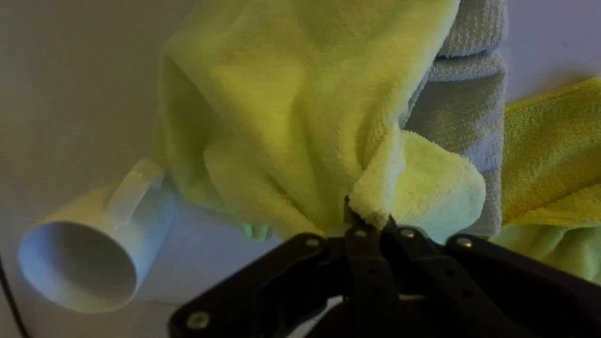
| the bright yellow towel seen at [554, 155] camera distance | 284 millimeters |
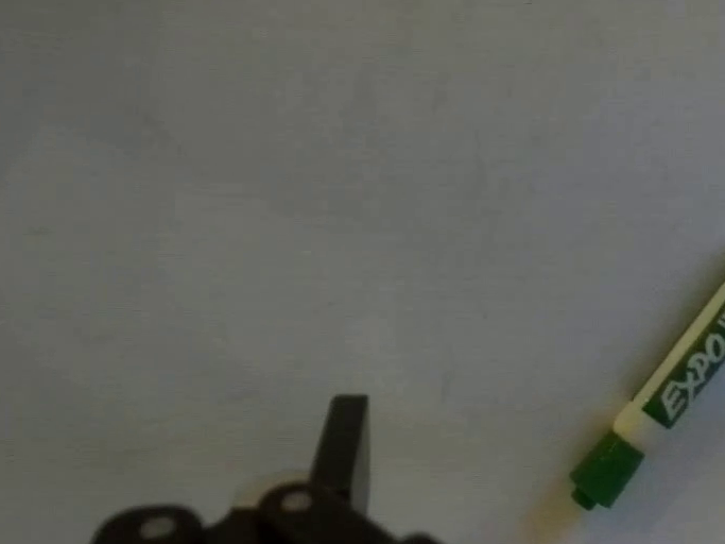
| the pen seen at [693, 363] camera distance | 265 millimeters |
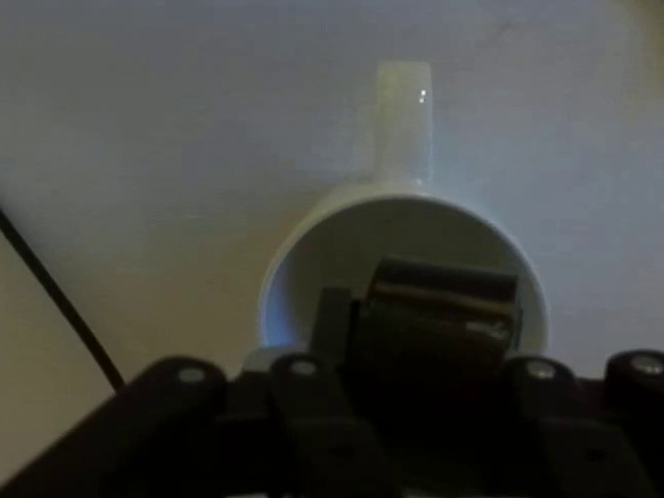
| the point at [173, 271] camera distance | 334 millimeters |
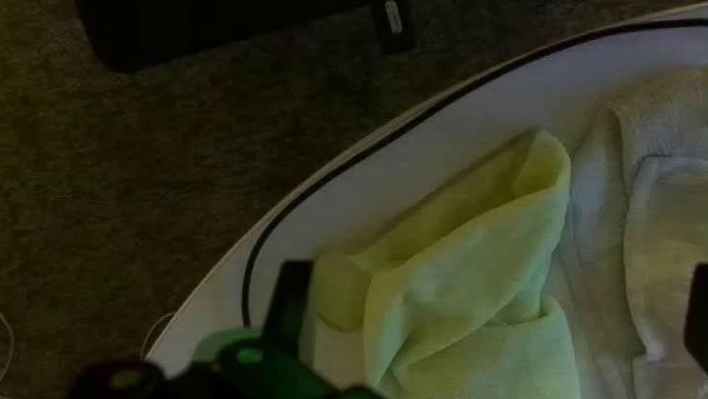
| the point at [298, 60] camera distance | 1310 millimeters |
